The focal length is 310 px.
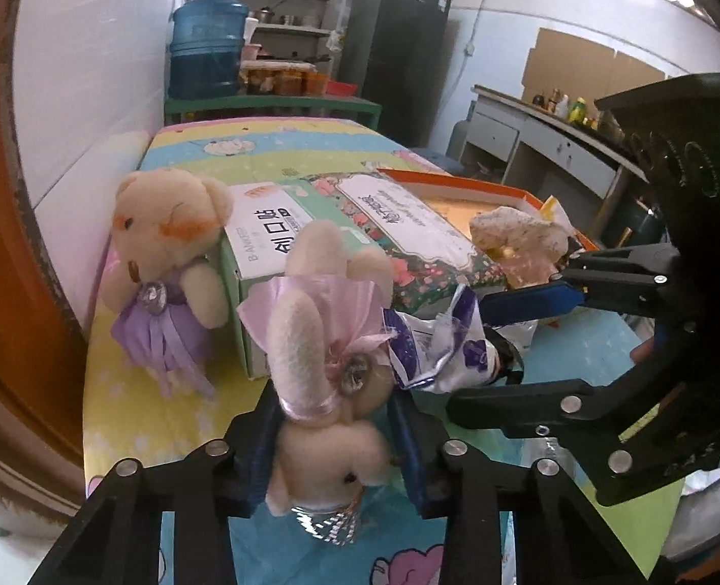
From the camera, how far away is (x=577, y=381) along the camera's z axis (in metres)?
0.08

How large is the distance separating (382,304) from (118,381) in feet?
0.47

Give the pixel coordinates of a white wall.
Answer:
(91,86)

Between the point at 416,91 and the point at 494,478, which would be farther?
the point at 416,91

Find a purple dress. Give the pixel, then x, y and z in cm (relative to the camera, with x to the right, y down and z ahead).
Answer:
(160, 329), at (-8.5, 1.5, 11.4)

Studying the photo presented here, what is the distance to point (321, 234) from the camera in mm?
109

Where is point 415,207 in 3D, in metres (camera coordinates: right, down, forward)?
(0.038, -0.058, 0.205)

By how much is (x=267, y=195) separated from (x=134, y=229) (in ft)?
0.25

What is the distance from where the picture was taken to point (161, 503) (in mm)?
55

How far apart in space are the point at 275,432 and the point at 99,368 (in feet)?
0.41

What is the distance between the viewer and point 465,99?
1982mm

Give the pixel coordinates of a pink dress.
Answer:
(325, 365)

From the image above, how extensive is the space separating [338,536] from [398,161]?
20.94 inches

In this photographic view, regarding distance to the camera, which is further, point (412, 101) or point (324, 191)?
point (412, 101)

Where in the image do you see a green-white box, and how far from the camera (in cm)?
(269, 248), 12.3 cm

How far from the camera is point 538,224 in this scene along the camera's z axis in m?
0.24

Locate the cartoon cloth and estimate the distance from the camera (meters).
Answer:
(142,416), 0.117 meters

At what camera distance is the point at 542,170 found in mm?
1397

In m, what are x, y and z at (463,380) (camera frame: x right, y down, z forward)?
(0.040, 0.033, 0.112)

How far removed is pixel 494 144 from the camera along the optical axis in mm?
1339

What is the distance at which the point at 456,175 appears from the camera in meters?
1.18

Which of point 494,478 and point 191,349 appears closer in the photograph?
point 494,478
